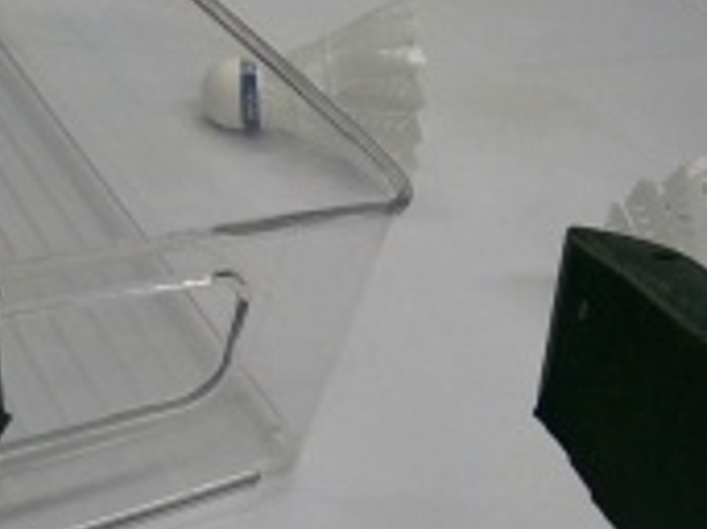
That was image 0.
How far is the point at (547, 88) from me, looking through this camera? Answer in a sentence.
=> The picture puts the point at (547, 88) at a depth of 0.466 metres.
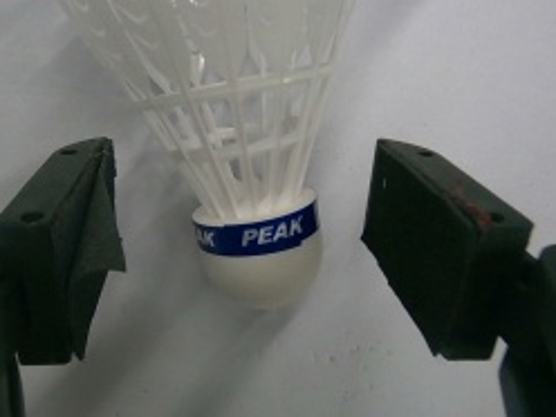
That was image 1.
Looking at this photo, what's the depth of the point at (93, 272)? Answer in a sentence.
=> Measured from the camera, the point at (93, 272) is 0.075 metres away.
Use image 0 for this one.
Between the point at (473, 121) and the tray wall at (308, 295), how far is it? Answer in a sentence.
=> The real-world distance between the tray wall at (308, 295) and the point at (473, 121) is approximately 0.256 metres.
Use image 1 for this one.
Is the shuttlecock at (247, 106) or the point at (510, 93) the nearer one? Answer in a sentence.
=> Out of the shuttlecock at (247, 106) and the point at (510, 93), closest to the camera is the shuttlecock at (247, 106).
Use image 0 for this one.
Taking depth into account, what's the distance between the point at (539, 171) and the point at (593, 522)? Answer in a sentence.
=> Taking depth into account, the point at (539, 171) and the point at (593, 522) are 0.189 metres apart.
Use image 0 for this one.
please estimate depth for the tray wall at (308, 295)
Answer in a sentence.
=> The tray wall at (308, 295) is at a depth of 0.169 metres.
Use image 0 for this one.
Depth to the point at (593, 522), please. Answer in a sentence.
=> The range from the camera to the point at (593, 522) is 0.228 metres.
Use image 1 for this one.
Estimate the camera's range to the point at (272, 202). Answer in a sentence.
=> Looking through the camera, the point at (272, 202) is about 0.092 metres away.
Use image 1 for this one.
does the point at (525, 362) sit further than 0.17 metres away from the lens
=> No
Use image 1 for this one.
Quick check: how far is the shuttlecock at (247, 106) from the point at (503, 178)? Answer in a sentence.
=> The direct distance between the shuttlecock at (247, 106) and the point at (503, 178) works out to 0.088 metres.
